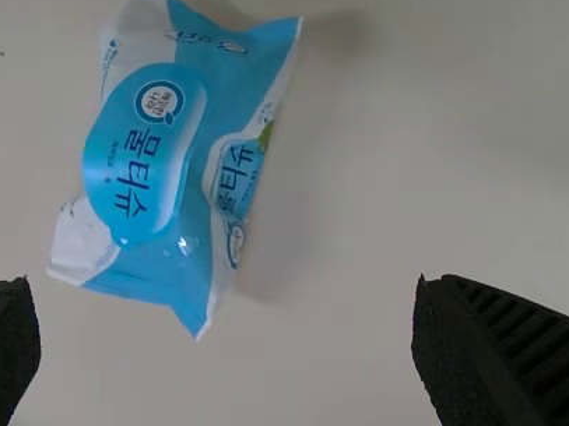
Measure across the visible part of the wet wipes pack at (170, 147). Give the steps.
Physical span ≈ 14.4 cm
Endpoints: (129, 298), (206, 18)
Span in the image = √((206 − 129)² + (298 − 18)²) = 290 px
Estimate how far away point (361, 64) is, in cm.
27.2
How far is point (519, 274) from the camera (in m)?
0.268
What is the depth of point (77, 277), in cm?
26.2
